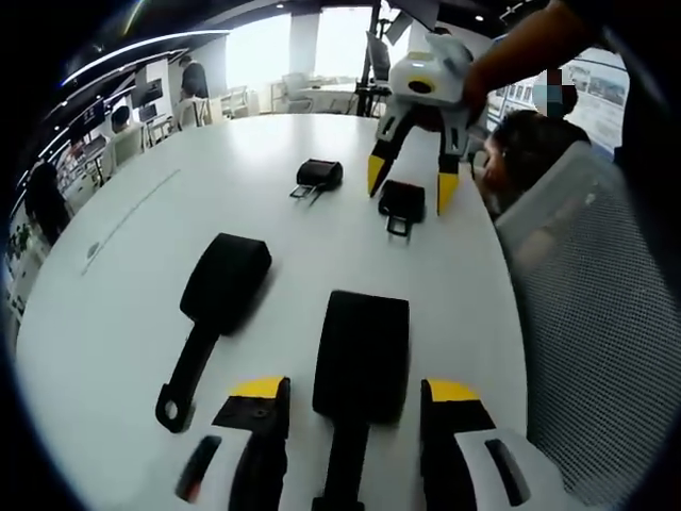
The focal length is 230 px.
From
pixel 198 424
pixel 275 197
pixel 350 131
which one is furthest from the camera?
pixel 350 131

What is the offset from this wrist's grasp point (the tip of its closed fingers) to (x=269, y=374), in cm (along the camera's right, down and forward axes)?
(-5.5, 0.8, 1.0)

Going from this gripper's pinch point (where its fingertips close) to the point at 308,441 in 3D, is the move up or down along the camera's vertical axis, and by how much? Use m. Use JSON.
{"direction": "down", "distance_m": 0.041}

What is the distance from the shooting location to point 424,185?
293mm

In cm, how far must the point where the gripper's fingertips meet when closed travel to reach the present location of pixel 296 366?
4.1

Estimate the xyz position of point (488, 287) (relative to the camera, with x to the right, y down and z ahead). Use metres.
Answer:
(0.130, 0.017, 0.182)

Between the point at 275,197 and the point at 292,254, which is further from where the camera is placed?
the point at 275,197

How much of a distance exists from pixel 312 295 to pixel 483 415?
0.448 ft

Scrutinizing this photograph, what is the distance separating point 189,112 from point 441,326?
2.967 m

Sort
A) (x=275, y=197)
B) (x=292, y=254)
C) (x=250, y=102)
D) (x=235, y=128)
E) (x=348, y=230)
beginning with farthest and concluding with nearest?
(x=250, y=102) > (x=235, y=128) > (x=275, y=197) > (x=348, y=230) > (x=292, y=254)

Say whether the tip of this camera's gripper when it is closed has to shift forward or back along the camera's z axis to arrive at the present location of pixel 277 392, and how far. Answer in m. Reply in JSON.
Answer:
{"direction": "back", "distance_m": 0.034}

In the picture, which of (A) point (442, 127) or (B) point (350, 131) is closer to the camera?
(A) point (442, 127)

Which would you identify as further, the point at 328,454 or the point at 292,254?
the point at 292,254

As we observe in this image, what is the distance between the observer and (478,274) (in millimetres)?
192

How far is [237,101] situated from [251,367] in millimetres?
4632

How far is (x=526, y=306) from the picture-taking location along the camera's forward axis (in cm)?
18.6

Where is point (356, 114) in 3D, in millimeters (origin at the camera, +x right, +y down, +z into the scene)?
(31, -718, 860)

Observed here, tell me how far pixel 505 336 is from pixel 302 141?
0.460 meters

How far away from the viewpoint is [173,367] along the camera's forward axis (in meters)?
0.115

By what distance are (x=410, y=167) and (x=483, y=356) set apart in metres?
0.300

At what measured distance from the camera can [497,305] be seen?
0.170 m

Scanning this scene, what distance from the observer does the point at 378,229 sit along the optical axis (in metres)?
0.220

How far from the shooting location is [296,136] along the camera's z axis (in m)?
0.414

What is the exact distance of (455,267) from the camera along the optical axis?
19.5cm

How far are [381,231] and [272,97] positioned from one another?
4585 millimetres

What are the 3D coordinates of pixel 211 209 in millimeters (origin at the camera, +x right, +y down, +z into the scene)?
(-172, -75, 232)

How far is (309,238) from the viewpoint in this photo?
0.205m
